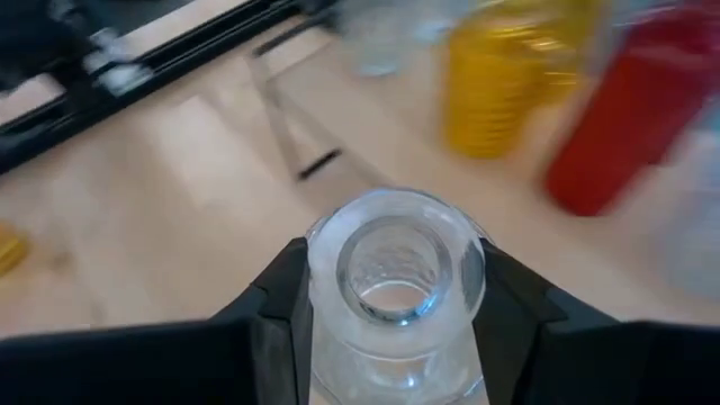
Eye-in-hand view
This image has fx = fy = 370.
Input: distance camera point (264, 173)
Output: It's about 46.7 cm away.
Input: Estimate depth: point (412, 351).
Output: 9.1 cm or so.
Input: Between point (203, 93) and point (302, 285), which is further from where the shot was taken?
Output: The farther one is point (203, 93).
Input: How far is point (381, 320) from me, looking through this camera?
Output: Its depth is about 9.6 cm.
